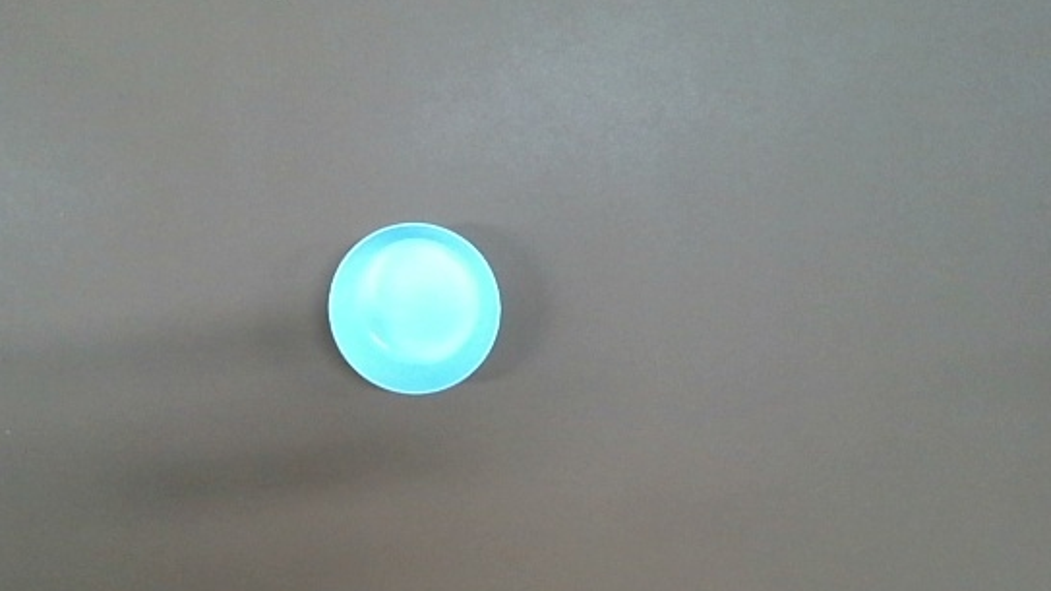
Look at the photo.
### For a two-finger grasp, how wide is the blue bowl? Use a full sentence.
In reality, the blue bowl is 0.128 m wide.

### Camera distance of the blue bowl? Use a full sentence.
The camera is separated from the blue bowl by 0.569 m.

